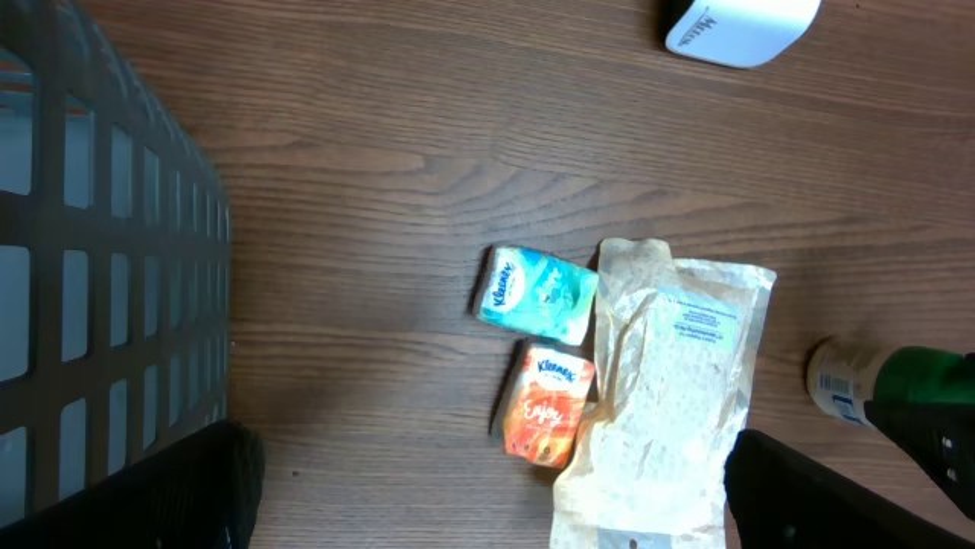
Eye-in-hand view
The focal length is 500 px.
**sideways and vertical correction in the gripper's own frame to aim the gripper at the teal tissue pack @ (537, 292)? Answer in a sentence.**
Move 3.1 centimetres right and 8.2 centimetres down.

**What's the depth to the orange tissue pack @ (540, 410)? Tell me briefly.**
Somewhere near 33.2 centimetres.

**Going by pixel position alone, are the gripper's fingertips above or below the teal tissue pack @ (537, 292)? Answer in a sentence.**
In the photo, the gripper's fingertips are below the teal tissue pack @ (537, 292).

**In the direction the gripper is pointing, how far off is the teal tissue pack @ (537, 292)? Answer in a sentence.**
I'd say 21.9 centimetres.

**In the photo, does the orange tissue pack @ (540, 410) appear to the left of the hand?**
No.

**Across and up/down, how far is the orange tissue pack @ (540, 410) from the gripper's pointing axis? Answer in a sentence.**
Move 3.3 centimetres right and 15.5 centimetres down.

